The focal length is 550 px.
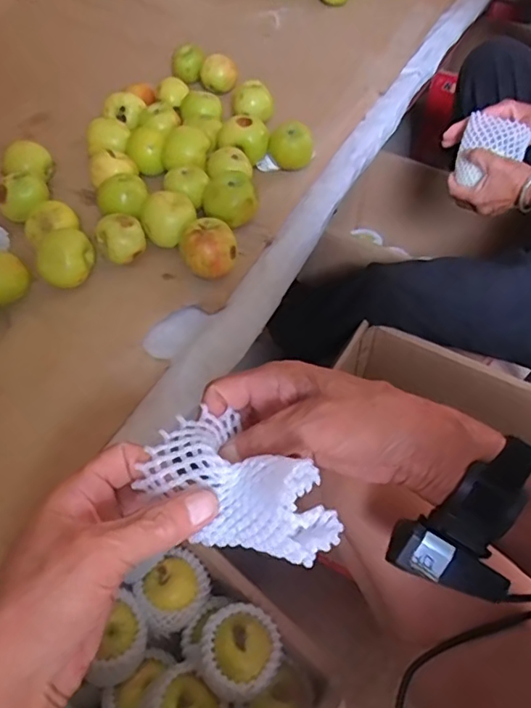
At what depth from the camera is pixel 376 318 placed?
0.79 meters

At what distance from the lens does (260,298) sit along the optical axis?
589 millimetres

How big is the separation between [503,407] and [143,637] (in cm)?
54.1

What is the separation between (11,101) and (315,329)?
23.47 inches

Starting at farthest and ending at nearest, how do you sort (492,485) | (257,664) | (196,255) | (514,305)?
(514,305) > (196,255) > (257,664) > (492,485)

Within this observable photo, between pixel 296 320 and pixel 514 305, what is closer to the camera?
pixel 514 305

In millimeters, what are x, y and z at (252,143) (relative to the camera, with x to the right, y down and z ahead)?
(-17, -272, 707)

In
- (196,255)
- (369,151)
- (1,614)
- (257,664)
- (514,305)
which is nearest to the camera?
(1,614)

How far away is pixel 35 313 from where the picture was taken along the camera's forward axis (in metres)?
0.57

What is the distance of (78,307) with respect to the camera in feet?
1.86

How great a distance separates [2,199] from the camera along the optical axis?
2.105 feet

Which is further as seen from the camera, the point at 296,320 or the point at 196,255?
the point at 296,320

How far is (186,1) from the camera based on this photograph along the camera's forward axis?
112.0 centimetres

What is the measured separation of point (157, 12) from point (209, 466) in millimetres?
1097

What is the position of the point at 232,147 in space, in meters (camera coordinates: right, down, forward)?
(-0.041, -0.257, 0.681)

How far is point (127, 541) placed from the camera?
263mm

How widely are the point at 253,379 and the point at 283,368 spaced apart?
0.02m

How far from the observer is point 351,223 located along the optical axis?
1190 millimetres

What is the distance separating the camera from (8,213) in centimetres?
64.9

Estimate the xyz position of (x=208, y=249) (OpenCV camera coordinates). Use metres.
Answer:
(-0.059, -0.107, 0.561)

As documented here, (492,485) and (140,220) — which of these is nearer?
(492,485)

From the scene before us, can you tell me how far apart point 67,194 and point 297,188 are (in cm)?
29.7

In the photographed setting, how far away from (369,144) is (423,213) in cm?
32.6
